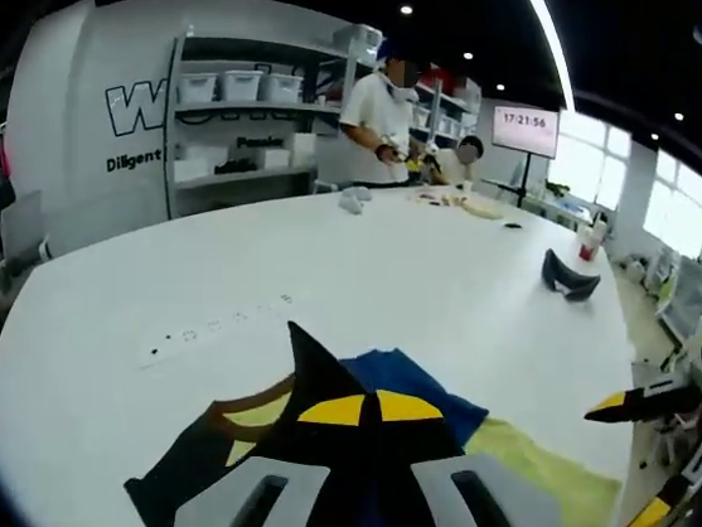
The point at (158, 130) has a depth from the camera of 1.661 m.
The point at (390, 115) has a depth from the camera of 1.252 m.
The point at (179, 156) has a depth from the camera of 1.664 m.
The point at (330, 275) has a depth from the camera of 0.507 m.
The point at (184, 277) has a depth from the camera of 0.447 m.
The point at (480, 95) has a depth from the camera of 4.313 m.
